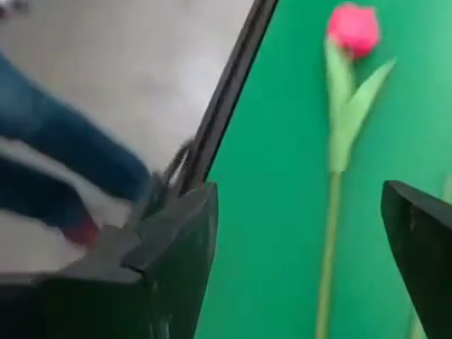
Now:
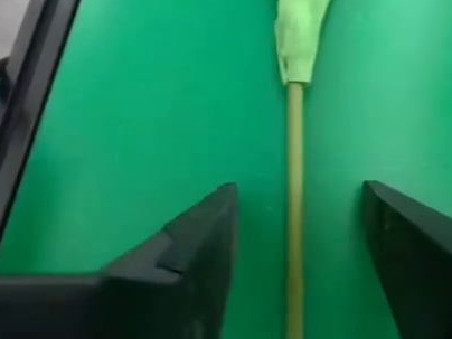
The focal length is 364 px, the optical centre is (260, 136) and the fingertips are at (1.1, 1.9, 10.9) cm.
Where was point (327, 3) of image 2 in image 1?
[357, 131]
